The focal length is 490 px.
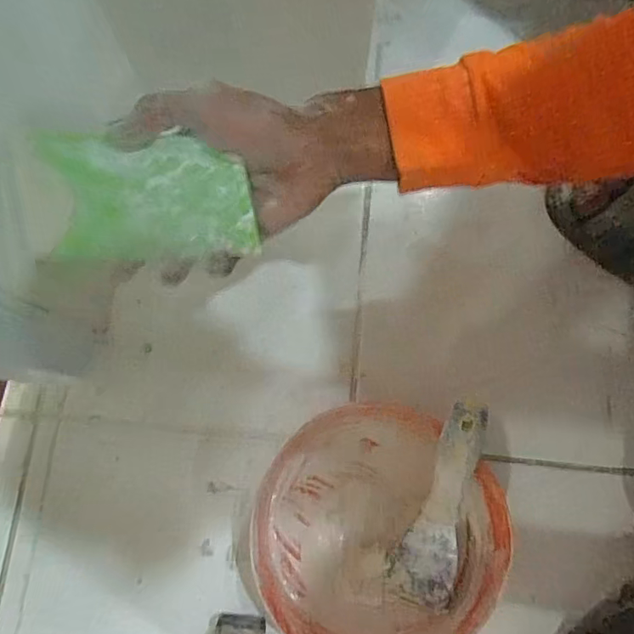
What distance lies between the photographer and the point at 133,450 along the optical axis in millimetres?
469

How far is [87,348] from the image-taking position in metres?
0.473

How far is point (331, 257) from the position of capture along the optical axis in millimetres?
513

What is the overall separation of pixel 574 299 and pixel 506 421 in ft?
0.467

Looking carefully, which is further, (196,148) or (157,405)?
(157,405)

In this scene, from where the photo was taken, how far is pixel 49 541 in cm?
44.4

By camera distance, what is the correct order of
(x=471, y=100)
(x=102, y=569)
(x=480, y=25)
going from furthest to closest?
1. (x=480, y=25)
2. (x=102, y=569)
3. (x=471, y=100)

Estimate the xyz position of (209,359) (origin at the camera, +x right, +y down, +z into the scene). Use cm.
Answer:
(-10.7, 4.2, 49.0)

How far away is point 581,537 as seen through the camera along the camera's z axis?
0.455 m

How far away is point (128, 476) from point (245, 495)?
11.1 centimetres

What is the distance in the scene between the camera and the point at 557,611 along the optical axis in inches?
17.34

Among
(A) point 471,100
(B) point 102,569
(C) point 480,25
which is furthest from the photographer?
(C) point 480,25

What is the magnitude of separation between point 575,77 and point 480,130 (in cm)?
5.8

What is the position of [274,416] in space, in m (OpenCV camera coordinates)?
(-0.042, 0.098, 0.481)

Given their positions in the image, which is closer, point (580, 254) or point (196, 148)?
point (196, 148)

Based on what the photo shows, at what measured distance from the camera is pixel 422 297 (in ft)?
1.667

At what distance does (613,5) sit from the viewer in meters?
0.565

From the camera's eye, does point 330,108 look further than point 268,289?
No

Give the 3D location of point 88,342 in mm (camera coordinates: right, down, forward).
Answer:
(-220, 25, 473)

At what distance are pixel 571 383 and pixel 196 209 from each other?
39.9cm

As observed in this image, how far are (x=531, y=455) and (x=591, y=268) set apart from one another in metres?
0.197

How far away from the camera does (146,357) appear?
48.3 centimetres

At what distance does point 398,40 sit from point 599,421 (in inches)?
18.67
